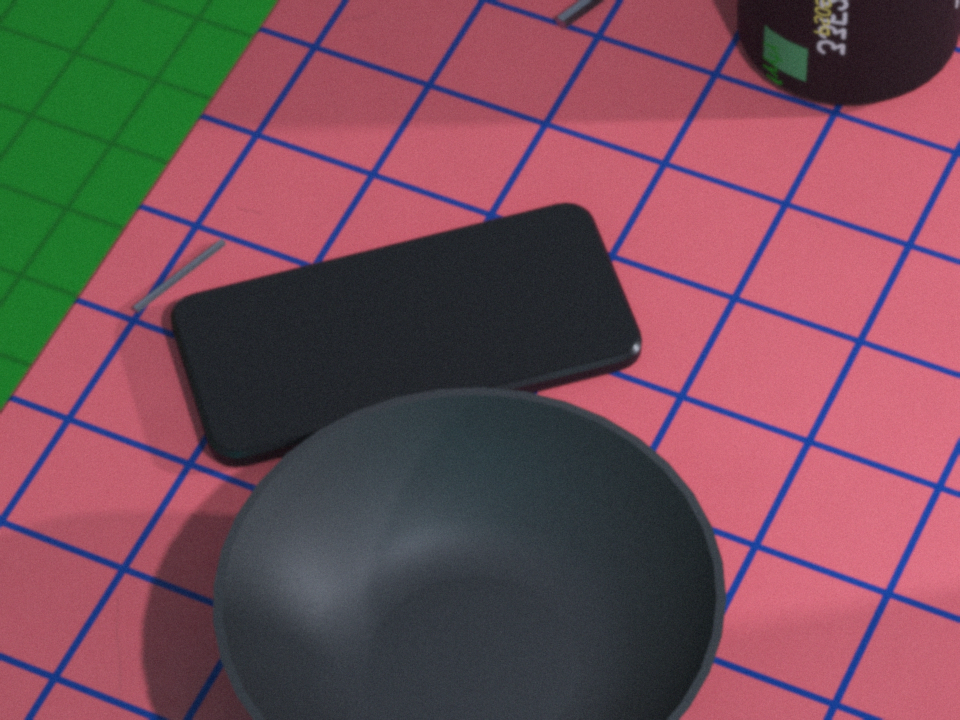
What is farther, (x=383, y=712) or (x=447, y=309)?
(x=447, y=309)

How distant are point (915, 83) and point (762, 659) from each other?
241 mm

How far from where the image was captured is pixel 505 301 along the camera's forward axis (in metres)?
1.247

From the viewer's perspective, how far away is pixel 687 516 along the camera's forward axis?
3.776ft

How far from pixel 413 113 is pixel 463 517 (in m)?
0.184

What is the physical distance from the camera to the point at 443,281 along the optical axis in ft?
4.111

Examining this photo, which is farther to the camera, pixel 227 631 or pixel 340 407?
pixel 340 407

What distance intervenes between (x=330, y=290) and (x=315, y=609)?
0.132 m

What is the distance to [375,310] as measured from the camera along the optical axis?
1.246m

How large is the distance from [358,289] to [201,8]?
124.1 centimetres

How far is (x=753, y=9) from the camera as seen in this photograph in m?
1.292

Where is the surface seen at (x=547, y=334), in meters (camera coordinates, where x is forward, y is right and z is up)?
(1.238, 0.023, 0.009)

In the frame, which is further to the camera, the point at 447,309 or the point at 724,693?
the point at 447,309

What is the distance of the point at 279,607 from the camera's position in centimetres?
115.9

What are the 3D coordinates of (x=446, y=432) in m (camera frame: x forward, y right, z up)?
(1.184, -0.011, -0.023)

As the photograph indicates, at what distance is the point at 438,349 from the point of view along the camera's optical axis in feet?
4.053

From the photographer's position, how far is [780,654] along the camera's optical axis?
1.168m

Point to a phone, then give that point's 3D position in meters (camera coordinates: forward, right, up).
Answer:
(403, 328), at (1.241, -0.026, 0.011)
